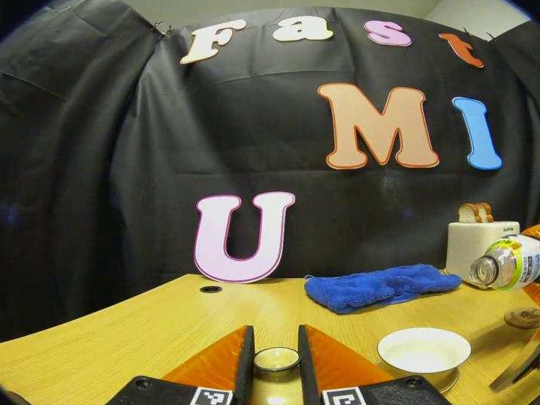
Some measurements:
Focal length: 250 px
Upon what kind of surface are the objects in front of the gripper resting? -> The objects are resting on a light wooden tabletop.
Tell which is farther away: the spot at (x=89, y=139) or the blue towel near (x=378, y=287). -> spot at (x=89, y=139)
Does the spot at (x=440, y=127) fall at a range of less than 200mm from the camera? Return a boolean. -> false
The white toaster near (x=477, y=239) nearer to the lens than the wooden table near (x=113, y=346)? Return a boolean. -> false
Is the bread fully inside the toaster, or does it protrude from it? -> The bread protrudes from the top of the toaster.
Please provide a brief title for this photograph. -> Robot Gripper Facing a Tabletop and Decorative Letters
From the spot at (x=363, y=392), how far is the spot at (x=245, y=218)? Answer in millimeters. Digits only. -> 658
